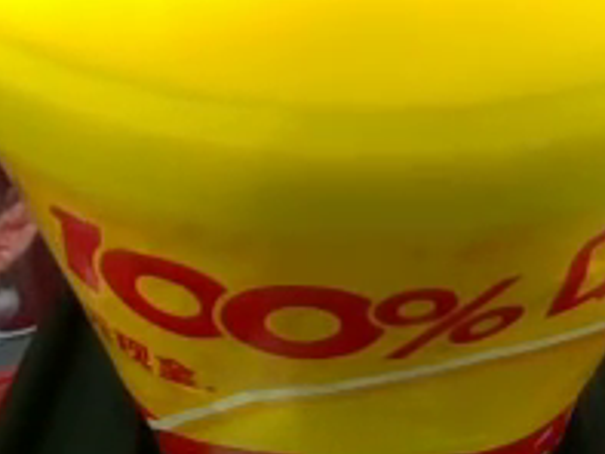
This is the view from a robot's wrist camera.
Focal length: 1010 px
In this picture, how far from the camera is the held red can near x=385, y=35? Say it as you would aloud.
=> forty-eight millimetres
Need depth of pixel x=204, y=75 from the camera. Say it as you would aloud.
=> forty-seven millimetres
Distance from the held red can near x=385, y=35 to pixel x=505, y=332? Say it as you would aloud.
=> twenty-three millimetres
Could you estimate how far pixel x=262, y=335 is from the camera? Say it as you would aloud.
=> sixty-one millimetres
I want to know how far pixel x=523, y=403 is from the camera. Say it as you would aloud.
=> seventy-three millimetres
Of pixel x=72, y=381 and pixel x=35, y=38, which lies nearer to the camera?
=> pixel x=35, y=38
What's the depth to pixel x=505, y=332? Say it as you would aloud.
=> sixty-two millimetres
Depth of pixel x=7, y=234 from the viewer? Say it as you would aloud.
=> two hundred ninety millimetres
